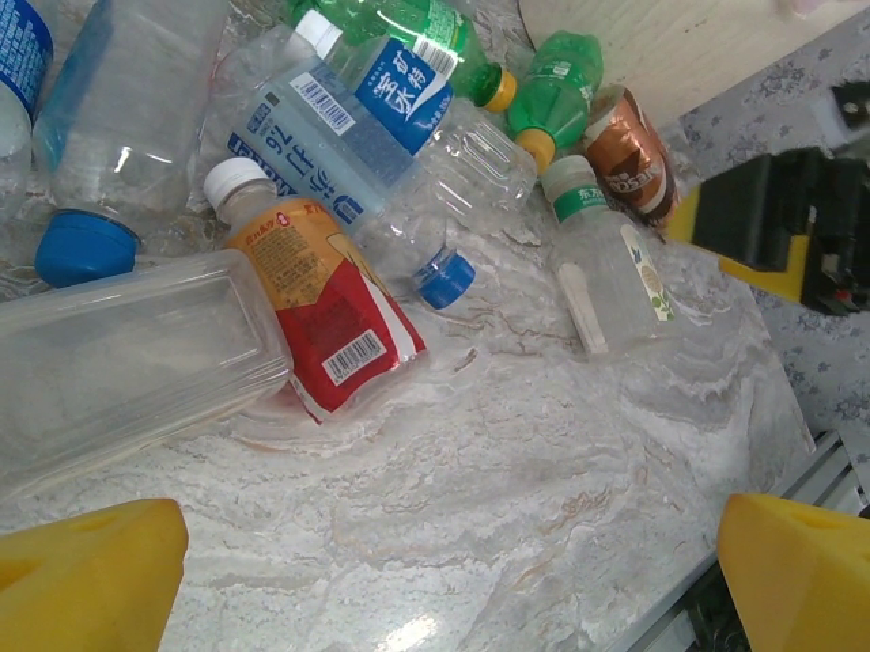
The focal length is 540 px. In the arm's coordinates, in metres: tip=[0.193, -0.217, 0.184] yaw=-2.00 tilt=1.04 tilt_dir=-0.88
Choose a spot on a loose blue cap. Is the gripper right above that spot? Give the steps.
Loose blue cap: pixel (445, 277)
Where the gripper would land: (203, 552)
Offset right in the image ≈ 0.091 m
Offset up in the image ≈ 0.141 m
Image right, in the arm's axes = (cos(yaw), sin(yaw)) = (cos(-2.00), sin(-2.00)) = (-0.416, -0.909)
Image up, in the arm's axes = (-sin(yaw), cos(yaw)) = (0.909, -0.416)
Move = offset right * image right + offset up * image up = 0.091 * (-0.416, -0.909) + 0.141 * (0.909, -0.416) = (0.090, -0.141) m
Goal = tip + move = (0.193, -0.217) + (0.090, -0.141) = (0.283, -0.358) m
Length of the move = sqrt(0.090^2 + (-0.141)^2) = 0.167 m
Lined up (within 0.02 m)? 0.167 >= 0.02, so no
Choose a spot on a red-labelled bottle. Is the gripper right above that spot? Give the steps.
Red-labelled bottle: pixel (321, 306)
Where the gripper would land: (203, 552)
Offset right in the image ≈ 0.015 m
Offset up in the image ≈ 0.093 m
Image right, in the arm's axes = (cos(yaw), sin(yaw)) = (cos(-2.00), sin(-2.00)) = (-0.416, -0.909)
Image up, in the arm's axes = (-sin(yaw), cos(yaw)) = (0.909, -0.416)
Move = offset right * image right + offset up * image up = 0.015 * (-0.416, -0.909) + 0.093 * (0.909, -0.416) = (0.078, -0.052) m
Goal = tip + move = (0.193, -0.217) + (0.078, -0.052) = (0.271, -0.269) m
Length of the move = sqrt(0.078^2 + (-0.052)^2) = 0.094 m
Lined up (within 0.02 m)? 0.094 >= 0.02, so no
